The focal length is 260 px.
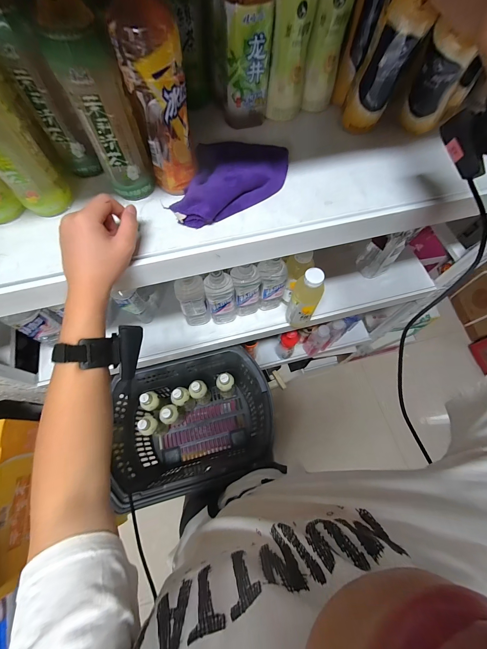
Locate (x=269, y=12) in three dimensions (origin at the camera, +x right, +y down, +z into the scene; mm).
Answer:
(34, -407, 339)

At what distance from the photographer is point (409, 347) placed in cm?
157.0

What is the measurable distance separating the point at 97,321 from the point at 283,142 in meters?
0.414

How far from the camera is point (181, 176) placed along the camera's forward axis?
14.54 inches

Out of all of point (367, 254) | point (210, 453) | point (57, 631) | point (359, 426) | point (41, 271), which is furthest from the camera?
point (359, 426)

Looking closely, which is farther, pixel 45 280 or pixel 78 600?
pixel 45 280

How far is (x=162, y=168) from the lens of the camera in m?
0.361

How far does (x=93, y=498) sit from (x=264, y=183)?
0.444 m

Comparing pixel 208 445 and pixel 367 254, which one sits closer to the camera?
pixel 367 254

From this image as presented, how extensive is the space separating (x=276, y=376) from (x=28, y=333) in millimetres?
974

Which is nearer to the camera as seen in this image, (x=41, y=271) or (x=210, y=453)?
(x=41, y=271)

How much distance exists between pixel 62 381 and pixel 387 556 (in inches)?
13.29

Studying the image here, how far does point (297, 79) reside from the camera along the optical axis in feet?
1.344

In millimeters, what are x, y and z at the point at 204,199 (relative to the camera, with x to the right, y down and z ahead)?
(-52, -168, 348)

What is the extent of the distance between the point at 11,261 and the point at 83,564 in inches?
14.52

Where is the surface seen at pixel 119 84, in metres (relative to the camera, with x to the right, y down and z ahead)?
(-0.133, -0.258, 0.280)

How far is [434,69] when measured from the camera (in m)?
0.336

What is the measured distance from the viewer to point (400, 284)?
2.487 ft

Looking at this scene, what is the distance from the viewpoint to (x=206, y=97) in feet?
1.539

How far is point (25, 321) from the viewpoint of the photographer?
55.9cm

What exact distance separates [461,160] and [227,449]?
41.17 inches

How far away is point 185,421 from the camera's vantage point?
3.450ft

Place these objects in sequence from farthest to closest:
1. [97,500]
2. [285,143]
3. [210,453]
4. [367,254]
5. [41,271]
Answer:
[210,453] > [367,254] > [285,143] > [41,271] > [97,500]
